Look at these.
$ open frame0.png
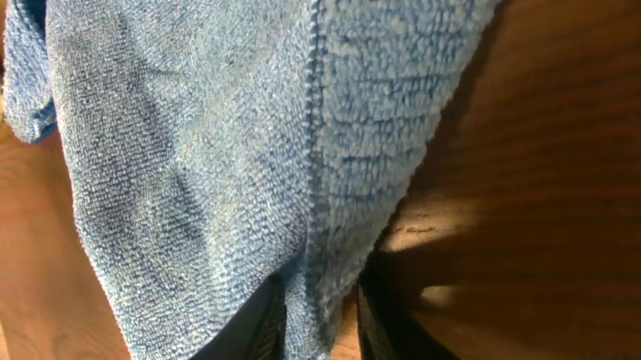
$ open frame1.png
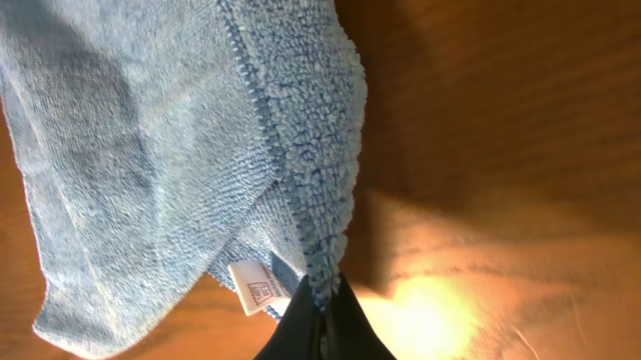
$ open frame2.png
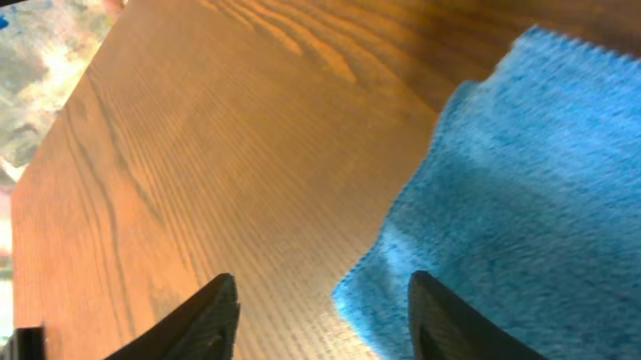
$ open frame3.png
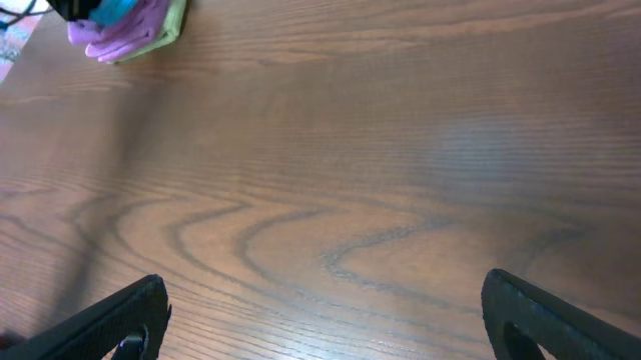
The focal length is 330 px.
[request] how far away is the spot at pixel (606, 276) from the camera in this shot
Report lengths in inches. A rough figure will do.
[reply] From where the picture was taken, the spot at pixel (606, 276) is about 8 in away.
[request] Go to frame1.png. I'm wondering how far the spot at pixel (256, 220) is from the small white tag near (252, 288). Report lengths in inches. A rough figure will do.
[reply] A straight line from the small white tag near (252, 288) to the spot at pixel (256, 220) would be 1 in long.
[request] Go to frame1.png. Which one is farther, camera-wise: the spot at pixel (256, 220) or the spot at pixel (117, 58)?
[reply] Between the spot at pixel (117, 58) and the spot at pixel (256, 220), the one that lies farther from the camera is the spot at pixel (117, 58).
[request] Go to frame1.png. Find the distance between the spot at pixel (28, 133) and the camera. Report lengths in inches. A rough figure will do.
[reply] The spot at pixel (28, 133) is at a depth of 7 in.
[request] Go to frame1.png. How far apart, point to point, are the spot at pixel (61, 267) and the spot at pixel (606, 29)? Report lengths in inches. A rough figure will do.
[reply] Measured in 3D, the distance from the spot at pixel (61, 267) to the spot at pixel (606, 29) is 11 in.
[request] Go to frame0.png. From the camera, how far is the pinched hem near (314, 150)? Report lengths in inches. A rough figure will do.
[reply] The pinched hem near (314, 150) is at a depth of 3 in.
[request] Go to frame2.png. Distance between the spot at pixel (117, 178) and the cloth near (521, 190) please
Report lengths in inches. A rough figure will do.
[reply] Between the spot at pixel (117, 178) and the cloth near (521, 190), the distance is 15 in.
